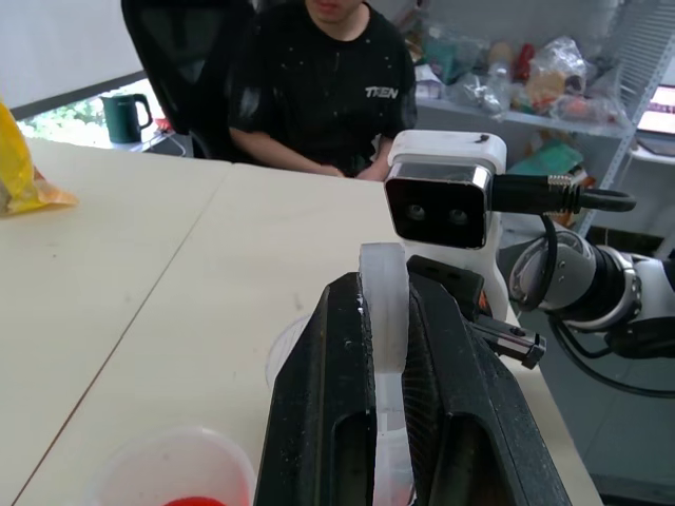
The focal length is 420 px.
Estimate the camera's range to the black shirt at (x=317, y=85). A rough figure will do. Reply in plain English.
The black shirt at (x=317, y=85) has a depth from the camera of 95 centimeters.
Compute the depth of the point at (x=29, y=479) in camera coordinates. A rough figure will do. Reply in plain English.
Measured from the camera, the point at (x=29, y=479) is 26 centimeters away.
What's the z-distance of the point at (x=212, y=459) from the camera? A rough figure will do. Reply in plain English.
The point at (x=212, y=459) sits 21 centimeters from the camera.
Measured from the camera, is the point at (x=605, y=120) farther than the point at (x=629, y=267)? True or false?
true
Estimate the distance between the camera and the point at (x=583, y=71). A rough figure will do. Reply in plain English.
The picture puts the point at (x=583, y=71) at a depth of 131 centimeters.
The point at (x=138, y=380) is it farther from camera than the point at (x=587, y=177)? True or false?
false
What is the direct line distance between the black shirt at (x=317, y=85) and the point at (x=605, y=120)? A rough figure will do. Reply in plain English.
The distance separating the black shirt at (x=317, y=85) and the point at (x=605, y=120) is roughly 99 centimeters.
